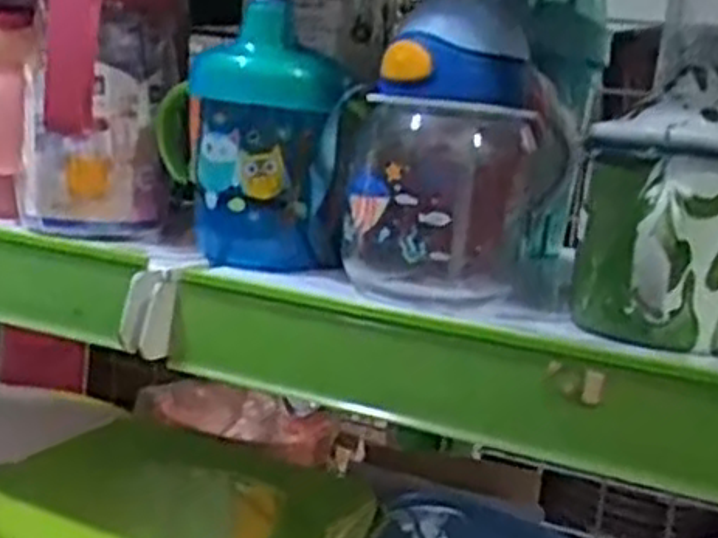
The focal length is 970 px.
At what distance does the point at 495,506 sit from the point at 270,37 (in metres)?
0.340

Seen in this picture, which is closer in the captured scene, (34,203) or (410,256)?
(410,256)

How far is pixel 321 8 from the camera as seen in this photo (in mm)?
559

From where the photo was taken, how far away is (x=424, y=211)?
15.88 inches

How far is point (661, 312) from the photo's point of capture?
365mm

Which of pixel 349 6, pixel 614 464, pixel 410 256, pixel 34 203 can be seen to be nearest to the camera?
pixel 614 464

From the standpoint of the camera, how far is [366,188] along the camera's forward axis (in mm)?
423

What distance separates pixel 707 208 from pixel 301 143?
0.182 metres

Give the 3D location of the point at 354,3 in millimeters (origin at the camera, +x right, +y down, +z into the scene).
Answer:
(-3, -152, 561)

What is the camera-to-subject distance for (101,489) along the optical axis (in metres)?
0.578

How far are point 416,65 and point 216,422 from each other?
15.06 inches

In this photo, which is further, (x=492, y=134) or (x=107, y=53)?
(x=107, y=53)

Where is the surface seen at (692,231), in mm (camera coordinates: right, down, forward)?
(127, -14, 368)

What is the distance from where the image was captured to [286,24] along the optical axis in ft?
1.498

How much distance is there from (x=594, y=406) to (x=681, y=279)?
0.060 meters

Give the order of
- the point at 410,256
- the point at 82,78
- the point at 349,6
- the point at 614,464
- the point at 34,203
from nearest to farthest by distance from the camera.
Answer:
the point at 614,464
the point at 410,256
the point at 82,78
the point at 34,203
the point at 349,6

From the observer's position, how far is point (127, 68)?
49.7 cm

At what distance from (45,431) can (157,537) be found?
12.09 inches

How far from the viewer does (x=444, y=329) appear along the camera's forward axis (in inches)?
15.45

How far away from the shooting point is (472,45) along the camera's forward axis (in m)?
0.407

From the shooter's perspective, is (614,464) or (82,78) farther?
(82,78)

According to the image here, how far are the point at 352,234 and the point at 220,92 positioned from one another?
97mm

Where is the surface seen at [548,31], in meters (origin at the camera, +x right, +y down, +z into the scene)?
(0.115, -0.144, 0.592)
